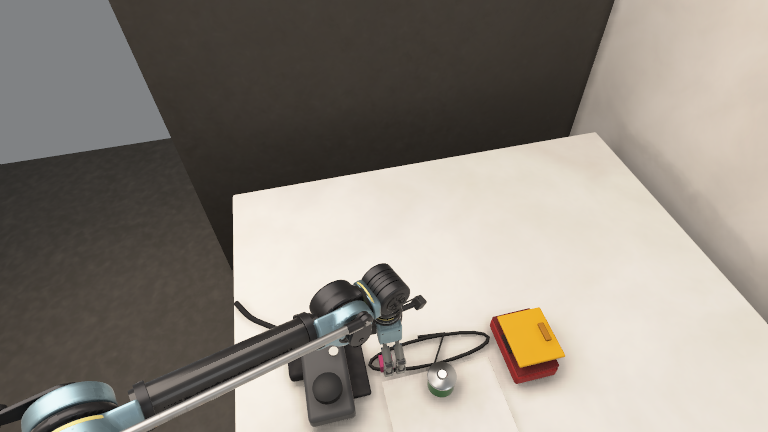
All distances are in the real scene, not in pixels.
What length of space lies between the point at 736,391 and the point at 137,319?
2257 millimetres

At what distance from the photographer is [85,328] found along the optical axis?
2.13 meters

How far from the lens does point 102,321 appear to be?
2.15 meters

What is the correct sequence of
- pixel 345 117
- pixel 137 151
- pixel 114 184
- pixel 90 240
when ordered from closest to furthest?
1. pixel 345 117
2. pixel 90 240
3. pixel 114 184
4. pixel 137 151

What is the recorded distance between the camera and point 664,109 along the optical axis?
1.59 meters

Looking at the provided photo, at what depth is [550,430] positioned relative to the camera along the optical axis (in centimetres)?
105.7

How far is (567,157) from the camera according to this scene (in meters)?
1.70

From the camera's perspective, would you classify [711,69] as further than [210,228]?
No

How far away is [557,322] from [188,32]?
1.41 metres

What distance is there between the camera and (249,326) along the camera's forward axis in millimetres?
1259

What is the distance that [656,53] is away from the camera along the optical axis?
1.57 meters

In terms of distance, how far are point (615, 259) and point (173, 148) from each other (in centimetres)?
269.6

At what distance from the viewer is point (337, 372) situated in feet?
3.67

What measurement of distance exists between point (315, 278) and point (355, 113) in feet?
2.48

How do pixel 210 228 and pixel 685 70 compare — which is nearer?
pixel 685 70

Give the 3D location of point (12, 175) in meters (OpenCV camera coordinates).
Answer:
(-2.316, -0.252, 2.869)

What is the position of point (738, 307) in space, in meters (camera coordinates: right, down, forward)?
(0.970, 0.250, 1.259)

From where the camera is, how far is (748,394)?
1101 millimetres

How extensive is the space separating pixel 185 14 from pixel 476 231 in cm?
113.0

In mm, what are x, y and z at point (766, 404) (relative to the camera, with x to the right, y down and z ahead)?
(901, 444, 1084)

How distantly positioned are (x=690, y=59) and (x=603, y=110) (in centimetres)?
46.7

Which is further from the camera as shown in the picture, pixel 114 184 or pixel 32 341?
pixel 114 184

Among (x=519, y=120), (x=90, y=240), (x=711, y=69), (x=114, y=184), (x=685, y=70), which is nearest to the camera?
(x=711, y=69)
